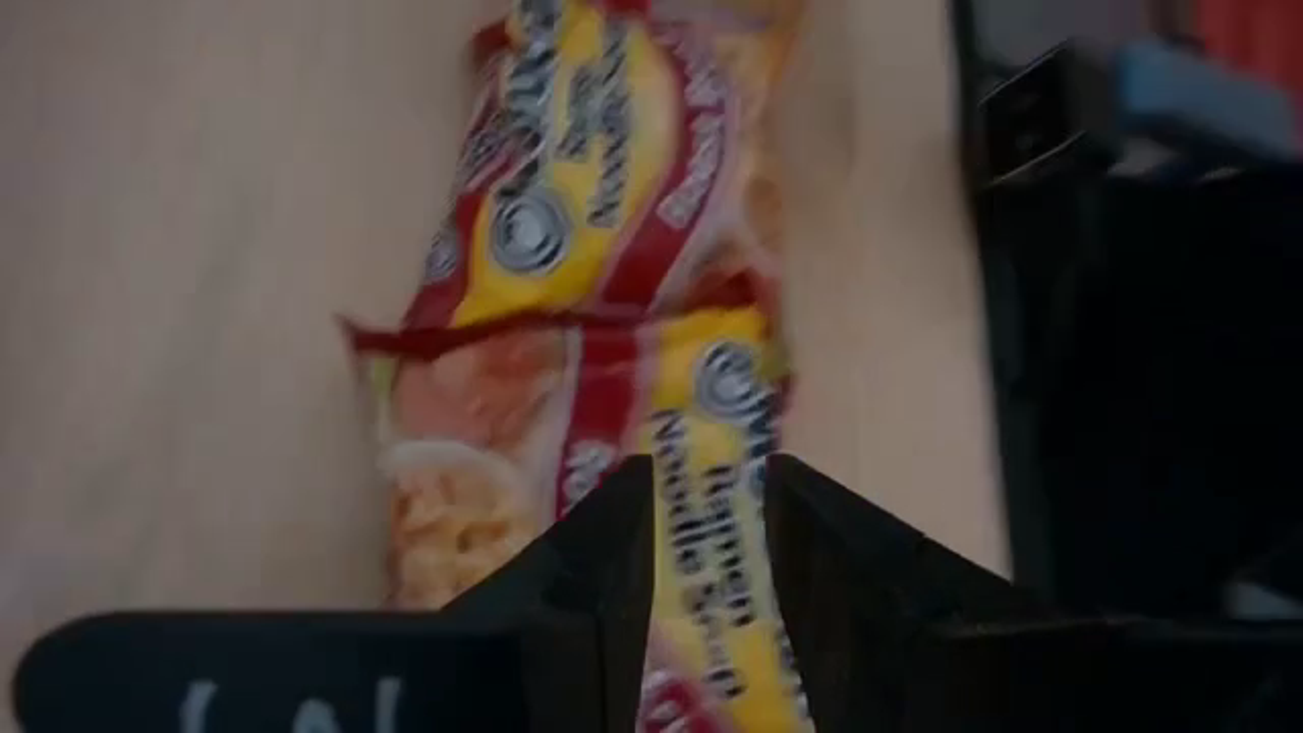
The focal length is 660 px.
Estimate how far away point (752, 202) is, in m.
0.20
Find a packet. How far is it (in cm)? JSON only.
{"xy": [617, 202], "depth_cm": 17.8}
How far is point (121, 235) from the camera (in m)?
0.17
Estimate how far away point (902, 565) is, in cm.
6.7
